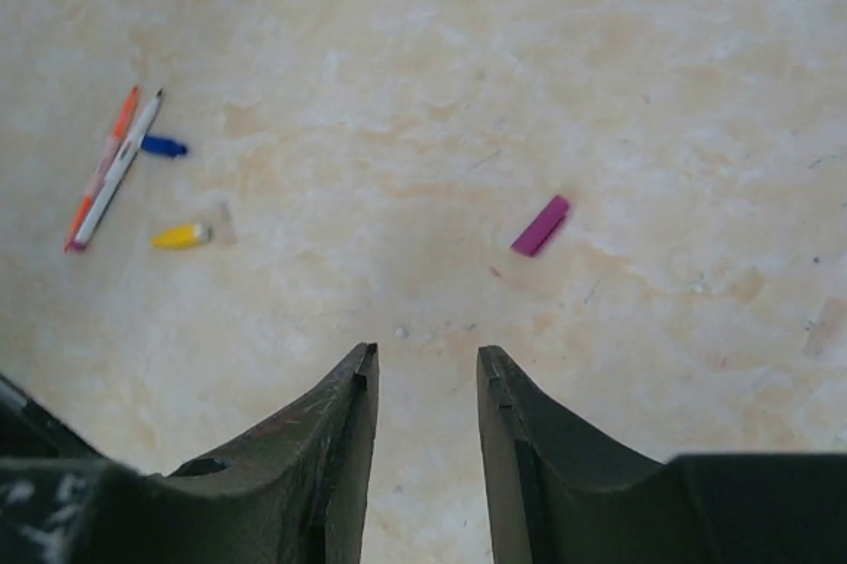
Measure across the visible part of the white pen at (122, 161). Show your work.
Physical span ≈ 13.3 cm
Opposite edges: (76, 248), (160, 90)
Apparent span = √((160 - 76)² + (248 - 90)²) = 179 px
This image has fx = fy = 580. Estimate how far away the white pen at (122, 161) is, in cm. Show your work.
Depth = focal length × physical span / apparent span = 580 × 13.3 / 179 = 43.1 cm
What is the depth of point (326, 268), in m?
0.371
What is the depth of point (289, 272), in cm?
37.6
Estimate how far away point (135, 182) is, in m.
0.423
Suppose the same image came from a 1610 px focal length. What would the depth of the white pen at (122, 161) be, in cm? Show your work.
Depth = focal length × physical span / apparent span = 1610 × 13.3 / 179 = 119.6 cm
